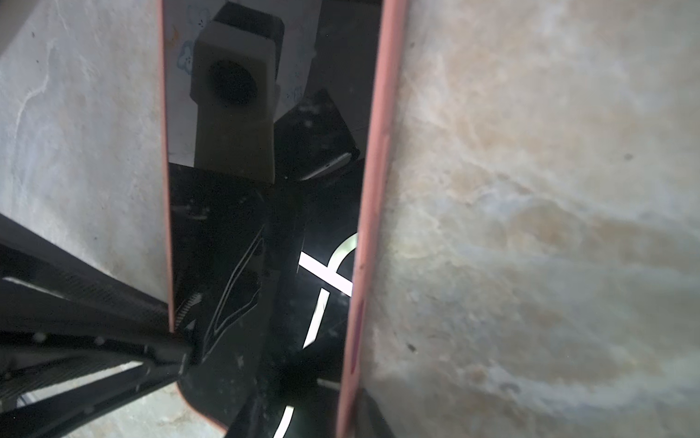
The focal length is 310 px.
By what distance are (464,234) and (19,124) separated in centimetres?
22.7

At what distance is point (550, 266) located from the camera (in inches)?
2.91

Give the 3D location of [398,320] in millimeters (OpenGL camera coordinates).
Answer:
(13, -27, -88)

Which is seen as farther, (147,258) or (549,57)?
(147,258)

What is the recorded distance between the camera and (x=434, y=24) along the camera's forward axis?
76mm

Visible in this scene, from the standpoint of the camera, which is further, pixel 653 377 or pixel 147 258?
pixel 147 258

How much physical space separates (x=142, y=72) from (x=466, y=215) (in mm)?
122

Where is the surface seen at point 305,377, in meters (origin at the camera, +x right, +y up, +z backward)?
(-0.014, -0.046, -0.094)

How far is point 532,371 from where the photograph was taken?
0.078 metres

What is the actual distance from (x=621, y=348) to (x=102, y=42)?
18.7 centimetres

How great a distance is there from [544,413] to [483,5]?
8.7 cm

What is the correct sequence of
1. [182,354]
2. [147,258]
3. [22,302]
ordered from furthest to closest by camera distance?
1. [147,258]
2. [182,354]
3. [22,302]

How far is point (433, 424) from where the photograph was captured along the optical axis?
3.47 inches

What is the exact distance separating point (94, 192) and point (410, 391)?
155 mm

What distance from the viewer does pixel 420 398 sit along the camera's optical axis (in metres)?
0.088

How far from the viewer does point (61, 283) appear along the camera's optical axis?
9.0 cm

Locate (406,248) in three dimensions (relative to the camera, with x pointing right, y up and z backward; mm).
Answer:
(14, -8, -85)

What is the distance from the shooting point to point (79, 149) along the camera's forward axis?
13.3 centimetres

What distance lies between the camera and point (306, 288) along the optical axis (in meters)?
0.090

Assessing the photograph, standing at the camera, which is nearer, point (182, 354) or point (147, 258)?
point (182, 354)

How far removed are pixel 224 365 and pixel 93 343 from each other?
41mm

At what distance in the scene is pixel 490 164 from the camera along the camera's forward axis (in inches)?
2.98

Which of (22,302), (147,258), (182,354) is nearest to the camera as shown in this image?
(22,302)
